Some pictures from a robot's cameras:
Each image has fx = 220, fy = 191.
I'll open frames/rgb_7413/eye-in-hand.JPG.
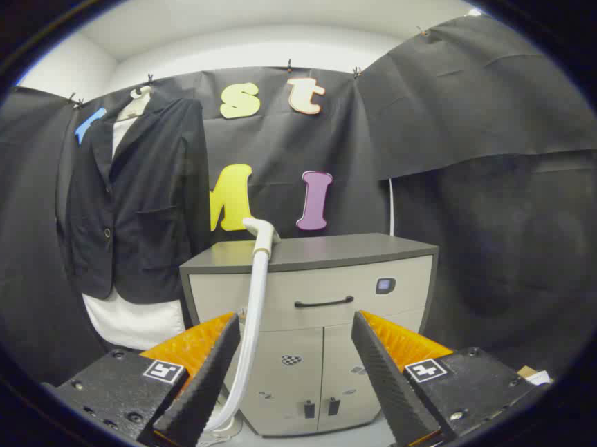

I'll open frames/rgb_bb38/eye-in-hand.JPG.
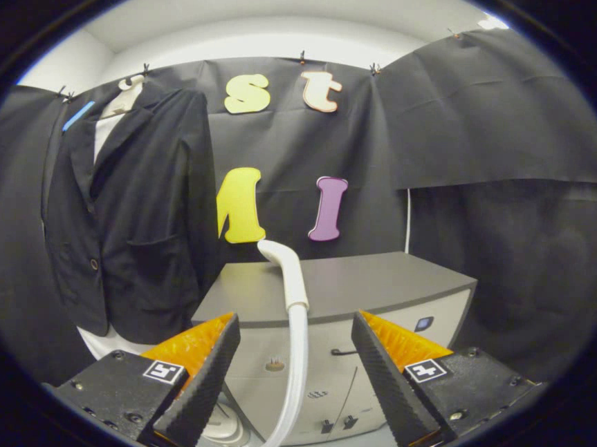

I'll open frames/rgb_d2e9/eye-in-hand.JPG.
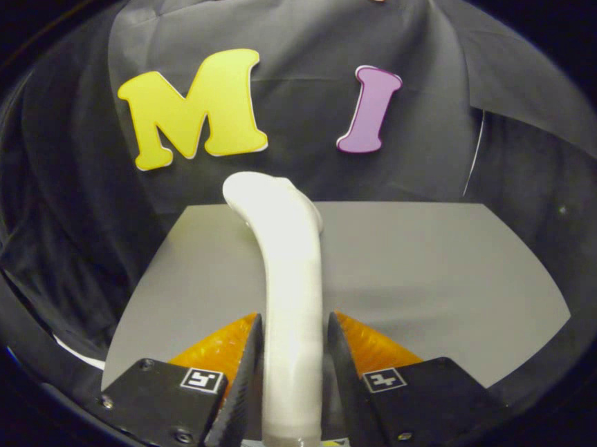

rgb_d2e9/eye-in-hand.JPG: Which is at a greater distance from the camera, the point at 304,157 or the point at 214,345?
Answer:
The point at 304,157.
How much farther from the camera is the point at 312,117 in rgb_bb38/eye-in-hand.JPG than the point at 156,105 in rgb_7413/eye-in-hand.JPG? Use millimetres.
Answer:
407 mm.
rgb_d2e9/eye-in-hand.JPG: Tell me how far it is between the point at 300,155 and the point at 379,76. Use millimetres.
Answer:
359 mm.
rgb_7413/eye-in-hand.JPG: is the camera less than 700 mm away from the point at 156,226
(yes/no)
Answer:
Yes.
